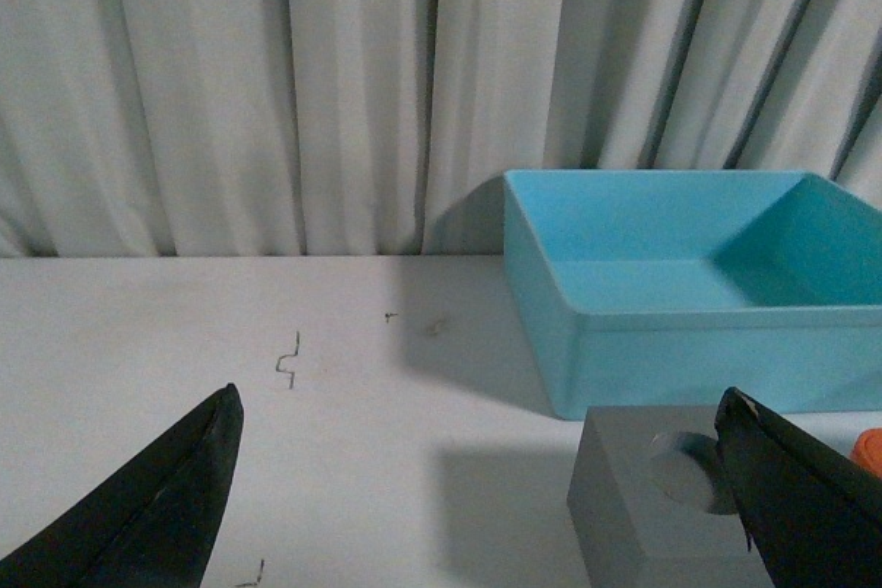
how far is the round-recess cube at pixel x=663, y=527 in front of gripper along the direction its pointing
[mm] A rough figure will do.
Approx. 86 millimetres.

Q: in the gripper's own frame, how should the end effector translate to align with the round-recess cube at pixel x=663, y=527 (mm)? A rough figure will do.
Right by 101 millimetres, then down by 155 millimetres.

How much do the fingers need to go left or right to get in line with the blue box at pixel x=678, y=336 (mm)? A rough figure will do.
Right by 160 millimetres.

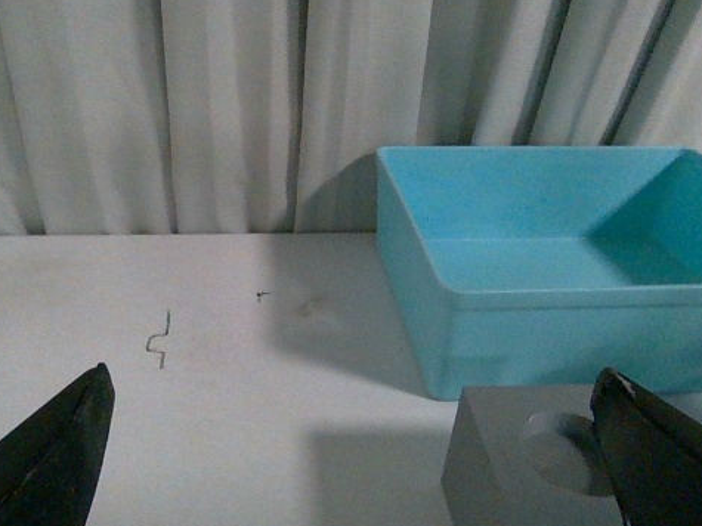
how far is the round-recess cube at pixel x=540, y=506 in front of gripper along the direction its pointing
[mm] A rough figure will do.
Approx. 87 millimetres.

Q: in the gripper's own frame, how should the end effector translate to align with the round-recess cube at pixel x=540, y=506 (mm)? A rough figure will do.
Right by 102 millimetres, then down by 154 millimetres.

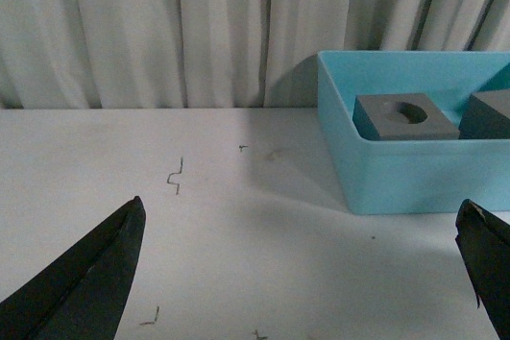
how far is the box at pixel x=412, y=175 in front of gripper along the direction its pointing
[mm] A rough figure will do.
Approx. 227 millimetres.

